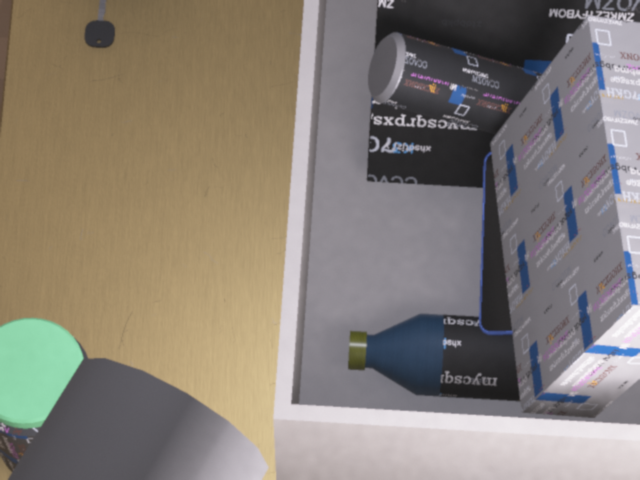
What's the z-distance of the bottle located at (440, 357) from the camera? ~1.39 metres
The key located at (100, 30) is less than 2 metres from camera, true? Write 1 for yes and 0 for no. 1
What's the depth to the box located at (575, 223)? ~1.22 metres
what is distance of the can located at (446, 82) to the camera ~1.34 metres
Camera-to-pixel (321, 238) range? ~1.49 metres
